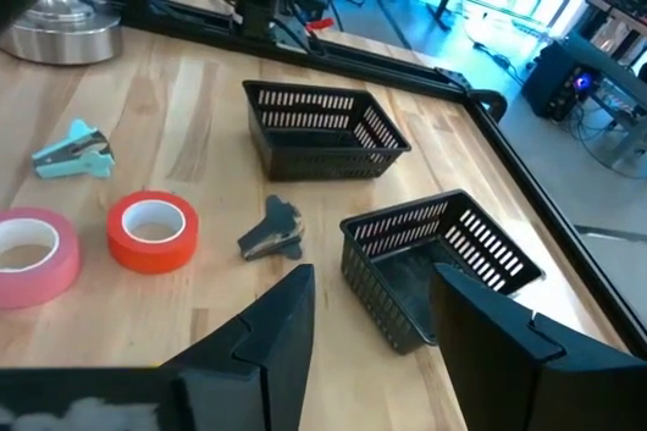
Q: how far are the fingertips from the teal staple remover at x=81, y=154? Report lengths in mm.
Estimated at 308 mm.
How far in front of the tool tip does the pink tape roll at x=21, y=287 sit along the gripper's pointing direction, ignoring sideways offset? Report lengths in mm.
Around 105 mm to go.
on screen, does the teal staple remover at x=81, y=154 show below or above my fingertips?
In the shot, the teal staple remover at x=81, y=154 is above the fingertips.
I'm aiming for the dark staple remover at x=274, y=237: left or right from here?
Left, judging by the image.
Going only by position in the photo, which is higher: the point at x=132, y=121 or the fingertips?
In the photo, the point at x=132, y=121 appears higher than the fingertips.
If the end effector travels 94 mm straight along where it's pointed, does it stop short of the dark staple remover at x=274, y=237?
yep
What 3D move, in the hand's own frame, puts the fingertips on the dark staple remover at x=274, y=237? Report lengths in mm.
Move 64 mm left, 66 mm down and 189 mm forward.
